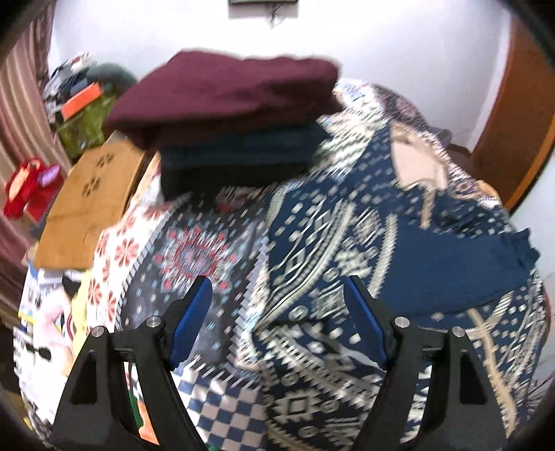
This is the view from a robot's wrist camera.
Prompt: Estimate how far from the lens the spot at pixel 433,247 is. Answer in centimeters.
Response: 23.6 centimeters

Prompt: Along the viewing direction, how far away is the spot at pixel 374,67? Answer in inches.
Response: 40.6 inches

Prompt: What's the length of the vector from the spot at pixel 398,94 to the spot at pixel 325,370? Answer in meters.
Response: 0.888 meters

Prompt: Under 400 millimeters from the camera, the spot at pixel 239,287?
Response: Yep

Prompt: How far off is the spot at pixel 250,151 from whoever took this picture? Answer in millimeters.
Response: 263 millimeters

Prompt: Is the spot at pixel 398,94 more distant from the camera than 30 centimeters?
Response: Yep

